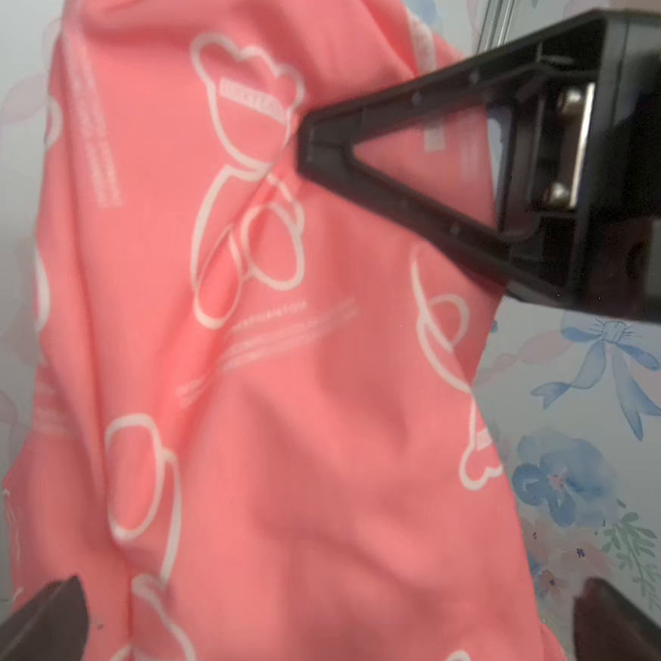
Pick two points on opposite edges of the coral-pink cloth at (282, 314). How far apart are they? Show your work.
Actual size ≈ 10.8 cm
Edge pixels: (43, 362), (470, 278)
Size in pixels = sqrt((470 - 43)^2 + (362 - 278)^2) = 435 px
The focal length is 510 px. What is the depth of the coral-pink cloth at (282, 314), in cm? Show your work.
Depth = focal length * actual size / size in pixels = 510 * 10.8 / 435 = 12.7 cm
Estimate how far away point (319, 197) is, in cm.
14.8
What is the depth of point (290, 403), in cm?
13.4
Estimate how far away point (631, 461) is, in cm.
70.9
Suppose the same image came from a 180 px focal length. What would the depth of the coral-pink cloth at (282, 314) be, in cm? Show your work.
Depth = focal length * actual size / size in pixels = 180 * 10.8 / 435 = 4.5 cm
